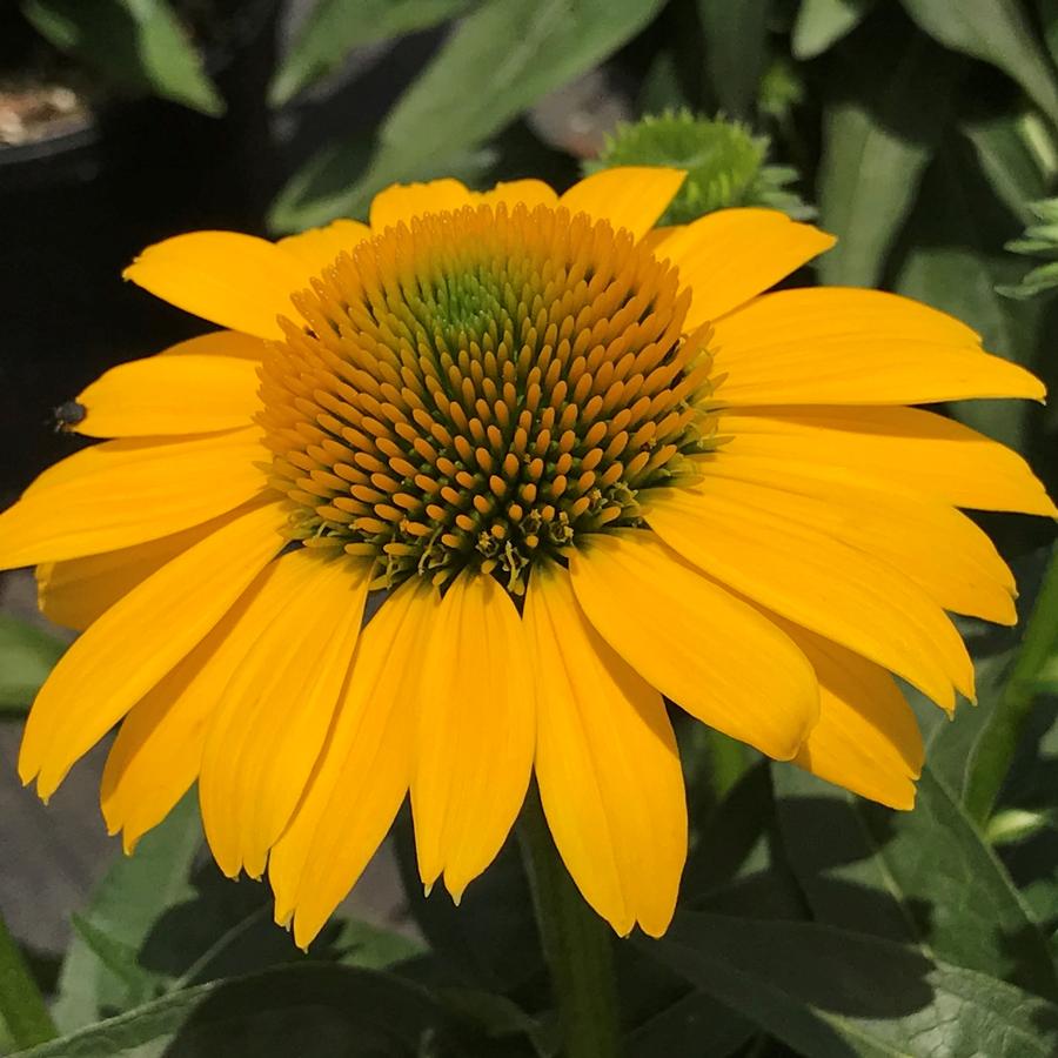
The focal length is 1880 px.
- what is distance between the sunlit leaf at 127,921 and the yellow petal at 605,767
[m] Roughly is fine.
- roughly 0.07 meters
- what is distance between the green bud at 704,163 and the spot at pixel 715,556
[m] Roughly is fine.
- roughly 0.06 meters
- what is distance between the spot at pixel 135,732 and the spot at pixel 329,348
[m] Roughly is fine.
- roughly 0.03 meters
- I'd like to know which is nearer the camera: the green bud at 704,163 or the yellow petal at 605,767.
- the yellow petal
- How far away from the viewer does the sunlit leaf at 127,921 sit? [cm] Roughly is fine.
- roughly 18 centimeters
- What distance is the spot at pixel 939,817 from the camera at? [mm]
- roughly 154 millimeters
